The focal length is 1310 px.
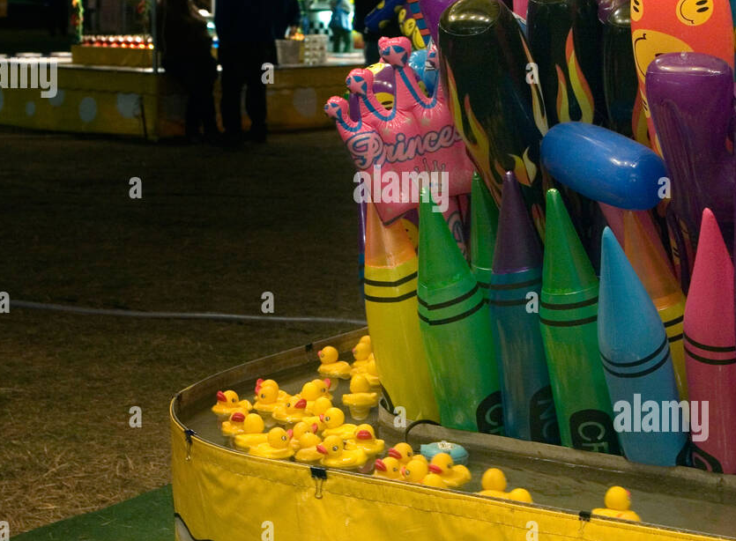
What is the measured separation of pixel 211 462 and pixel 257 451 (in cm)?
13

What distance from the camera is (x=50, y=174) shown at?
8.84 m

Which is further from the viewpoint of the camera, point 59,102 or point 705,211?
point 59,102

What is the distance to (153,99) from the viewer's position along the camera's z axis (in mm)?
10314

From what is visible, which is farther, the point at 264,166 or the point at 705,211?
the point at 264,166

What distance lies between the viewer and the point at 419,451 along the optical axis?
2.45 metres

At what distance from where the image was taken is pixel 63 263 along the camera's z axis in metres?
6.11

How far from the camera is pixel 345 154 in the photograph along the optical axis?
32.5 feet

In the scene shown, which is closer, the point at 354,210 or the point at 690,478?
the point at 690,478

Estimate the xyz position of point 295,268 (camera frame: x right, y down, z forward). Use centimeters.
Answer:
(-33, -1, 595)

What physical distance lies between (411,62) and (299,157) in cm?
711

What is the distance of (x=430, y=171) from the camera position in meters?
2.44

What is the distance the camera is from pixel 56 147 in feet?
33.6

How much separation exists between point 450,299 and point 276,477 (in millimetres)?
456

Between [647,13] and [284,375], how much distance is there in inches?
48.8

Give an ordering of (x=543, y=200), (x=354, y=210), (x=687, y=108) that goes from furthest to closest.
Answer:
(x=354, y=210) → (x=543, y=200) → (x=687, y=108)

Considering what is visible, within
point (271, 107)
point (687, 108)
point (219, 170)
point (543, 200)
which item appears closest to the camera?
point (687, 108)

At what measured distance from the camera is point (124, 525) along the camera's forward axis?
124 inches

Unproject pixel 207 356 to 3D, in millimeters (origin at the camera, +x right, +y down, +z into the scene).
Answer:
(-557, 298, 4574)

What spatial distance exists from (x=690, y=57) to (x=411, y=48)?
0.78 meters

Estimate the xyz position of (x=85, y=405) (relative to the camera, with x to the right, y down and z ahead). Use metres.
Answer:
(-0.87, 0.42, 4.07)

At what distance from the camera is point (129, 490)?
3.38 meters

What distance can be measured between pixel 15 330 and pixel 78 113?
6.34 metres
